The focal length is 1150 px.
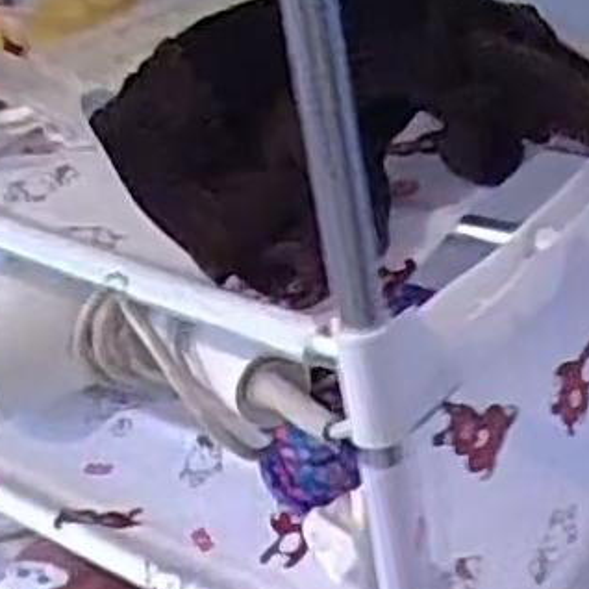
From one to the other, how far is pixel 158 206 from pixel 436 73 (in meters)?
0.100

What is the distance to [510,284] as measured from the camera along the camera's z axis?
342 mm

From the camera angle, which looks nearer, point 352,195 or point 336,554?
point 352,195

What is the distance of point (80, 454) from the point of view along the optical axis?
57.8 centimetres

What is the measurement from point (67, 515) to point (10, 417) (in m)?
0.081

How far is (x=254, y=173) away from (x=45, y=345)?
24.0cm

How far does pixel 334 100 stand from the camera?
0.974ft

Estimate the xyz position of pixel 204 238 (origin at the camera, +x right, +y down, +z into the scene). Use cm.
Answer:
(-2.8, -1.8, 36.2)

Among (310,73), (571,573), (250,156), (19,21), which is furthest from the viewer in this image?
(19,21)

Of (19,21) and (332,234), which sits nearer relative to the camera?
(332,234)

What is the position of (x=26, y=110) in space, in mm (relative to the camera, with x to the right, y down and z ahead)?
(-109, -75, 482)

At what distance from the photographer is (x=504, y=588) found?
380 mm

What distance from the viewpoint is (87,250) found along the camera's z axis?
39.3 centimetres

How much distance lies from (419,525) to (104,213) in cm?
17.6

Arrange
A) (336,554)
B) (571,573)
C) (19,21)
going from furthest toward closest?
(19,21) → (336,554) → (571,573)

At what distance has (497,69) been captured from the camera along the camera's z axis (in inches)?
14.83

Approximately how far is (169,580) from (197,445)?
84 mm

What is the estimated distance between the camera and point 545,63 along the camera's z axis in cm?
38.1

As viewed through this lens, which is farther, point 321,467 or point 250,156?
point 321,467

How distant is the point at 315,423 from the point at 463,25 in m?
0.156

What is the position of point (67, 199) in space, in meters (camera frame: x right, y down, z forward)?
(-0.086, -0.036, 0.448)

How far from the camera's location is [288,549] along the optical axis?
19.45 inches

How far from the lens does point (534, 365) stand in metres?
0.358
